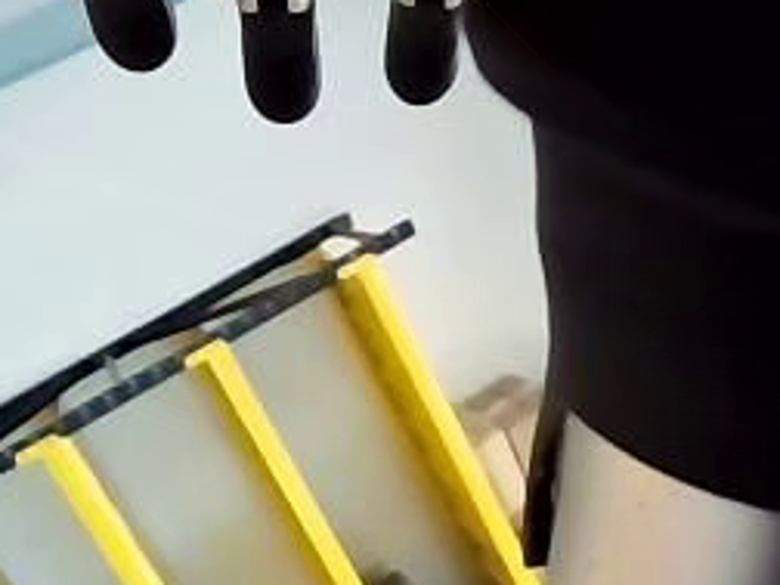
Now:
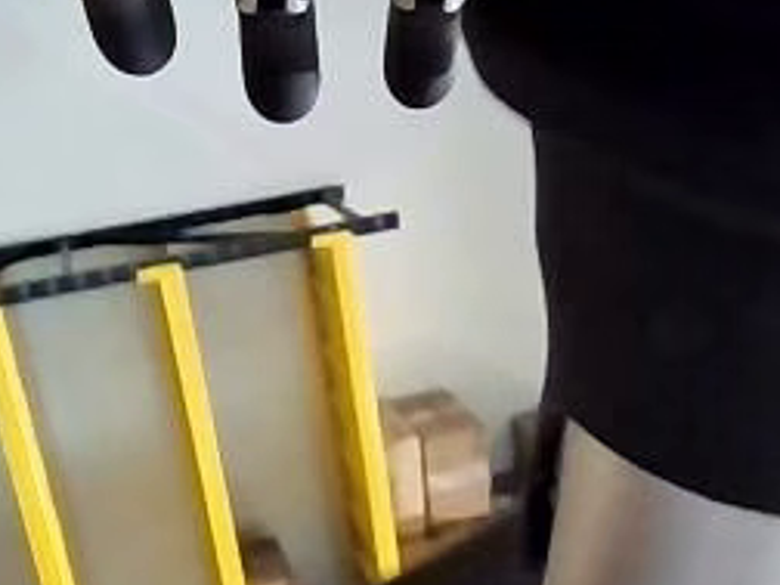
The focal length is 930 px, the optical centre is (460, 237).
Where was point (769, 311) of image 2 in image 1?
on the gripper
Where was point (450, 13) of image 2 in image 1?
on the gripper
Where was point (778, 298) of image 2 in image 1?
on the gripper
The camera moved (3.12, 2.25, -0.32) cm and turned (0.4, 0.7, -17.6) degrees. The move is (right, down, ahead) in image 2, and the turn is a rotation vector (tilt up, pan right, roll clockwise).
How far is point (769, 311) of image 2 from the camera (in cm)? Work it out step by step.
Same point in image 1: it moves with the camera, so can't triangulate
Depth ~ 7.4 cm
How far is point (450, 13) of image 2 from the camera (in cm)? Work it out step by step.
Same point in image 1: it moves with the camera, so can't triangulate
Depth ~ 15.9 cm
